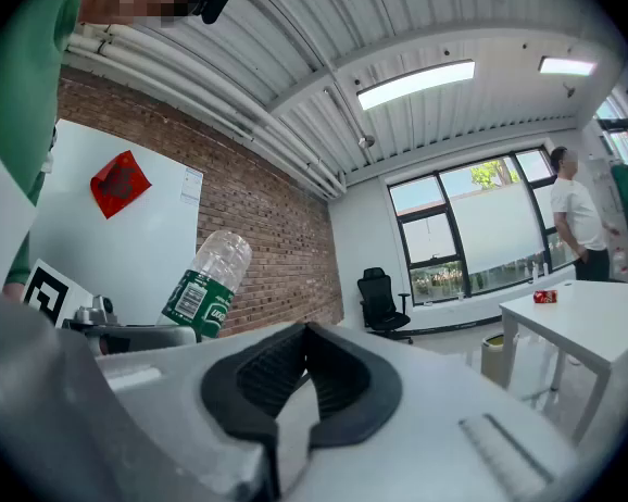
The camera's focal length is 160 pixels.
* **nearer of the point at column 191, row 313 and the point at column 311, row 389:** the point at column 191, row 313
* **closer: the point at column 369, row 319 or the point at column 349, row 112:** the point at column 349, row 112
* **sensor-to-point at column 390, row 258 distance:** 8 ft
